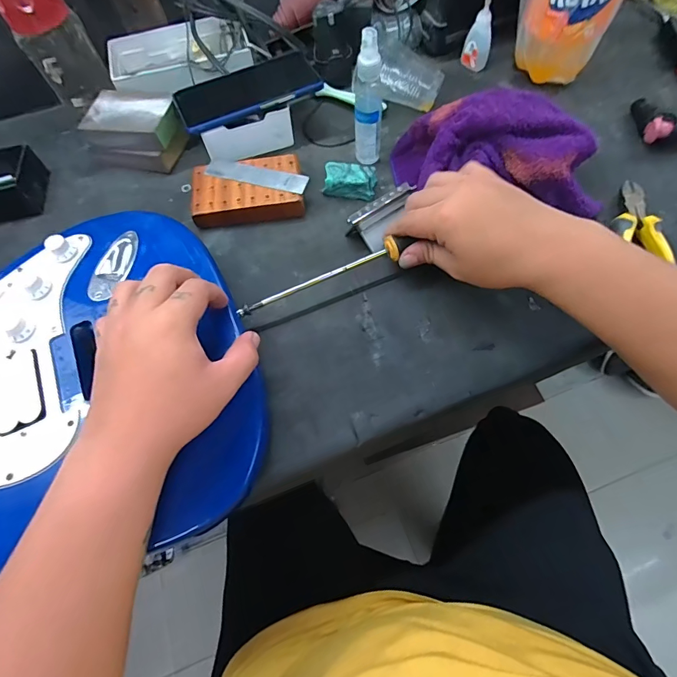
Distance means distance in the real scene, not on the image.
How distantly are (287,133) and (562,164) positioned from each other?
311 millimetres

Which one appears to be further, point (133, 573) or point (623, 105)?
point (623, 105)

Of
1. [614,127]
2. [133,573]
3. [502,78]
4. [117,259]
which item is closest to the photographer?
[133,573]

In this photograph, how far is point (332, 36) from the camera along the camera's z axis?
0.49 meters

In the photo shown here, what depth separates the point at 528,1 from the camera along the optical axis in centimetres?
47.7

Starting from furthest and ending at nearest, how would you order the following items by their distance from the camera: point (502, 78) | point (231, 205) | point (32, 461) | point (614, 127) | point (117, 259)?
point (502, 78) → point (614, 127) → point (231, 205) → point (117, 259) → point (32, 461)

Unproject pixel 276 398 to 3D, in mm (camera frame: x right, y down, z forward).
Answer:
(-55, 54, 354)

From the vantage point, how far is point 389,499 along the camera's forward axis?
98.5 centimetres

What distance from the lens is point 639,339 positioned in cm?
28.5

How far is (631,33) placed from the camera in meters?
0.55

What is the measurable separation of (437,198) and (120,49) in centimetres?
49.3

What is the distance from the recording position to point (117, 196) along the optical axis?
473 mm

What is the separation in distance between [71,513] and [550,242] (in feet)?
1.22

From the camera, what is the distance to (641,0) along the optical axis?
0.57 meters

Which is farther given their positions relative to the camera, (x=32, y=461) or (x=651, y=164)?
(x=651, y=164)

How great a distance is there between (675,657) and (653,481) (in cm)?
38.1

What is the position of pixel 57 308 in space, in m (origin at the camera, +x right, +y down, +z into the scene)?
(-0.256, -0.028, 0.359)

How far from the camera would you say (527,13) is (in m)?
0.47

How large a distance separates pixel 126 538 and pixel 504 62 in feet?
2.22

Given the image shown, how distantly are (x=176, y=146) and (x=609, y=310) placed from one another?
1.607 ft

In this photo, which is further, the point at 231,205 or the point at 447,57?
the point at 447,57

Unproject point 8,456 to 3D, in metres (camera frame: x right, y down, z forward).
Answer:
(-0.252, 0.090, 0.301)

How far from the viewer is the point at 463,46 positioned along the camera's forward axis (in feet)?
1.73
